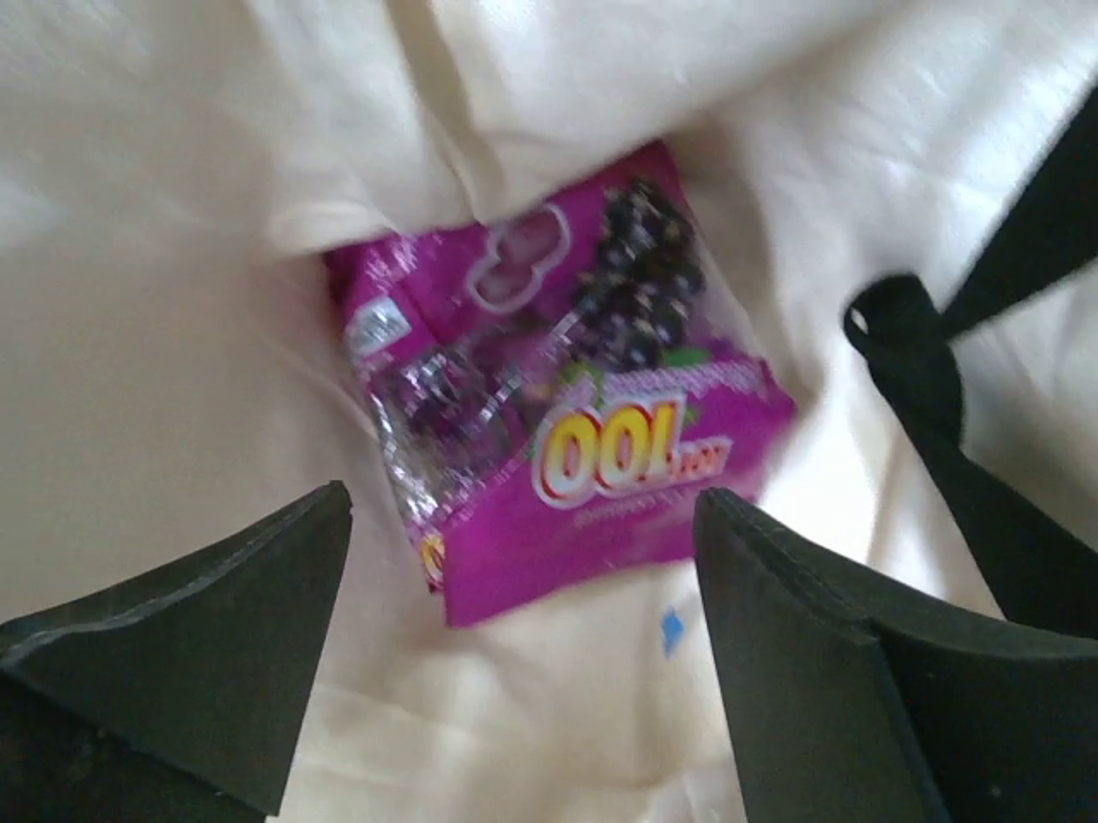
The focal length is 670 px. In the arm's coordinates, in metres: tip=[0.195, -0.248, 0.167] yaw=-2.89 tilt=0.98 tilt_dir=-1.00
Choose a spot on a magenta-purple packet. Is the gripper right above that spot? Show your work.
Magenta-purple packet: at (567, 446)
Going straight down, the gripper lands at: (647, 482)
Error right in the image ~ -0.020 m
Error up in the image ~ 0.012 m
Image right, in the arm's axes = (cos(yaw), sin(yaw)) = (cos(-2.89), sin(-2.89)) = (-0.969, -0.249)
Image up, in the arm's axes = (-sin(yaw), cos(yaw)) = (0.249, -0.969)
Move = error right * image right + error up * image up = -0.020 * (-0.969, -0.249) + 0.012 * (0.249, -0.969) = (0.022, -0.007) m
Target = tip + move = (0.195, -0.248) + (0.022, -0.007) = (0.217, -0.255) m
Distance to move = sqrt(0.022**2 + (-0.007)**2) = 0.023 m
Lined up (within 0.02 m)? 0.023 >= 0.02, so no
